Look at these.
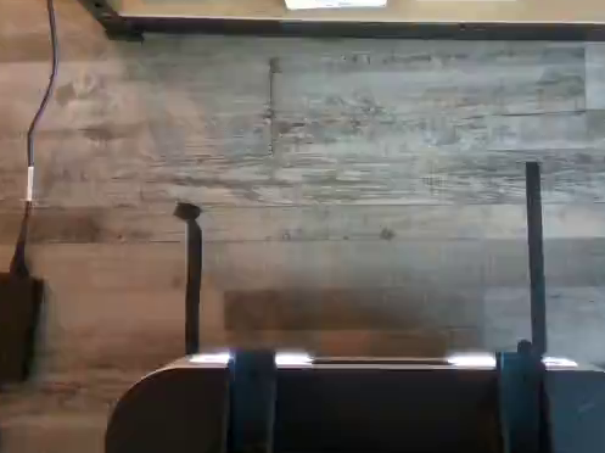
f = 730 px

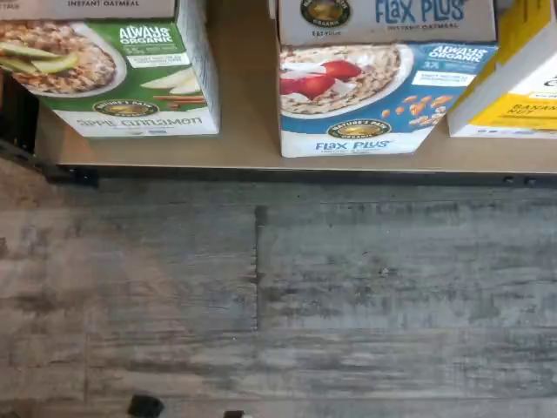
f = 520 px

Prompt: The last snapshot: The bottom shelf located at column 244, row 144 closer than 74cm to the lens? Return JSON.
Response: {"result": true}

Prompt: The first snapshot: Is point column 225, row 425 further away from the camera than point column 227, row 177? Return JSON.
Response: {"result": false}

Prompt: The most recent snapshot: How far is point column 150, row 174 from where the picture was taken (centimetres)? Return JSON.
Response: {"result_cm": 53.9}

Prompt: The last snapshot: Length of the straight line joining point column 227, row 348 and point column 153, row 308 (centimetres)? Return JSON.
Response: {"result_cm": 8.9}

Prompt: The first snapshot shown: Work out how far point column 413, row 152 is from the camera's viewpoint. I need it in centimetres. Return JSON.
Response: {"result_cm": 98.8}

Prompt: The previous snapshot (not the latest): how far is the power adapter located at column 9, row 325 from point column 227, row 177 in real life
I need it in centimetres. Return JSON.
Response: {"result_cm": 34.9}

